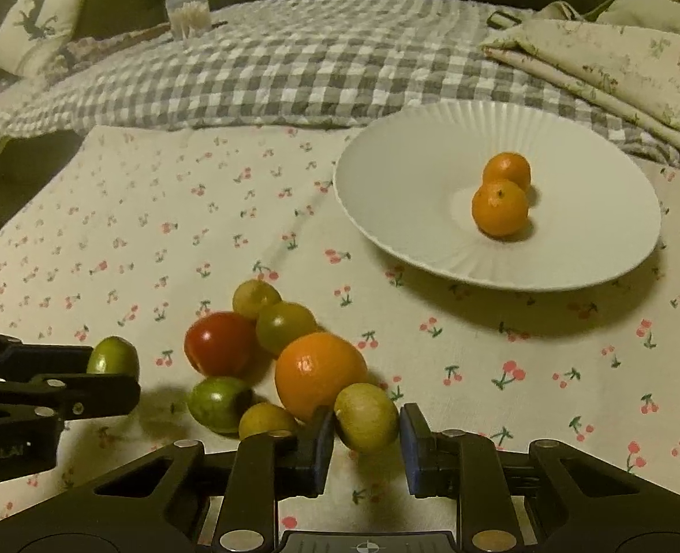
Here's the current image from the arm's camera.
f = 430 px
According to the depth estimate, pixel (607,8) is 51.7 cm from the camera.
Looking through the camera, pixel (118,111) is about 48.7 cm away.
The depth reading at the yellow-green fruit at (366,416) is 13.0 cm.
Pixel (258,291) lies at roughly 23.5 cm from the camera.
